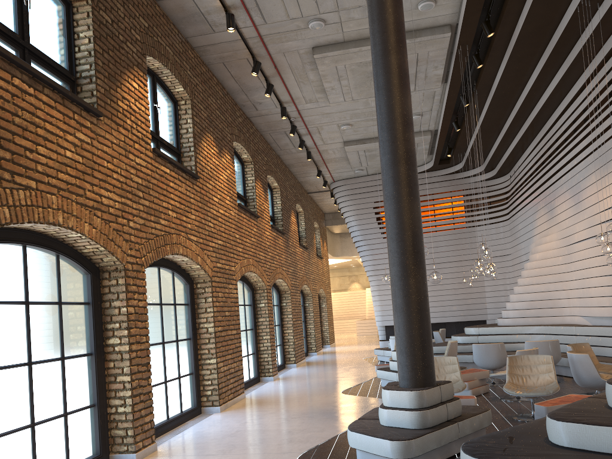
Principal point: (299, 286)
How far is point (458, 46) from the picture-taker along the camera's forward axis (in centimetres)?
913

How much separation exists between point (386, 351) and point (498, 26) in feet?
28.1

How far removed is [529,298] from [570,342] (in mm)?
1813

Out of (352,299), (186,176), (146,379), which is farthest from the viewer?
(352,299)

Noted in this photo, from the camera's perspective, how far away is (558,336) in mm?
10560

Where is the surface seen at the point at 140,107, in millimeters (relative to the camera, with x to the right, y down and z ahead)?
(-2050, -2293, 6763)

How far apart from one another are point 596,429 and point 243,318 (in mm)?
9121

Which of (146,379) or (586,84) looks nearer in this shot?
(146,379)

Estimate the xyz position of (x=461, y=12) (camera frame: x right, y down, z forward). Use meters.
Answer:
(2.55, -4.30, 8.29)

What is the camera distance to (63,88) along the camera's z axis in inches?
200

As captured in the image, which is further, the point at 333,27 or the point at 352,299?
the point at 352,299

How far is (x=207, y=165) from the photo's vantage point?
9179 mm

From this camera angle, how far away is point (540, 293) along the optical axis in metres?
11.6

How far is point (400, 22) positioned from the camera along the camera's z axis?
5470mm

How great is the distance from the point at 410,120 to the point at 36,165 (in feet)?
11.9

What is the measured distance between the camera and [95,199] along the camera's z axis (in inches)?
219

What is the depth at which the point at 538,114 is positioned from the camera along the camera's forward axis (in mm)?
11278

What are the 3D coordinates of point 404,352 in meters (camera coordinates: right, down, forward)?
(1.06, 0.66, 5.31)

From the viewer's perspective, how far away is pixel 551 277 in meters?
11.3

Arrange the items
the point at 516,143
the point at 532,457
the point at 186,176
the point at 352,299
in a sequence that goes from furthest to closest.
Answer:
the point at 352,299, the point at 516,143, the point at 186,176, the point at 532,457

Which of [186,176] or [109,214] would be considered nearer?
[109,214]

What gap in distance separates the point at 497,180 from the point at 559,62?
789 cm

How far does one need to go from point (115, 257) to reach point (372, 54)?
3.56 metres
